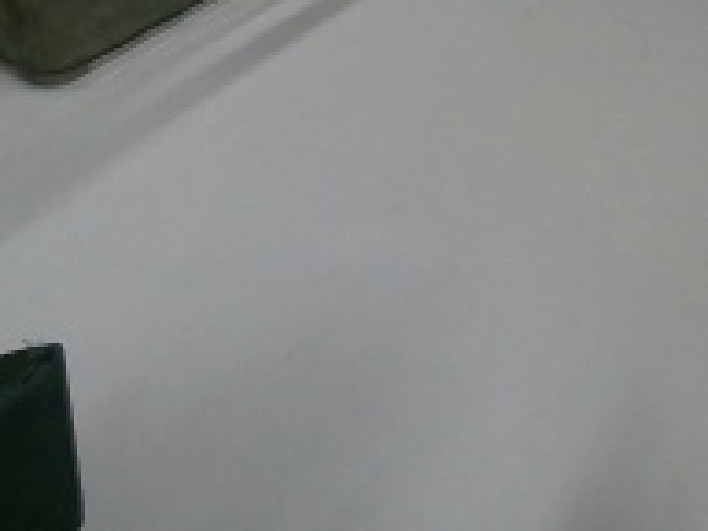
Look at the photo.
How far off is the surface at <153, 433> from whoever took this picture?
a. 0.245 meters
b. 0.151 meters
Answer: b. 0.151 meters
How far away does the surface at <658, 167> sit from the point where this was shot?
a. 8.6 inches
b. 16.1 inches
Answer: a. 8.6 inches
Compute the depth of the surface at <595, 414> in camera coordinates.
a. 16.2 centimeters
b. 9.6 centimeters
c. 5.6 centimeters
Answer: a. 16.2 centimeters
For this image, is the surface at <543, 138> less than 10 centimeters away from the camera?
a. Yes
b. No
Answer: b. No
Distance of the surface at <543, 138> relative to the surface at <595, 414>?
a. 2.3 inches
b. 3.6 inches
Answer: b. 3.6 inches
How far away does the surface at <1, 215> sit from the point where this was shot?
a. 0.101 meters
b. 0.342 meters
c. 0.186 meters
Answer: c. 0.186 meters
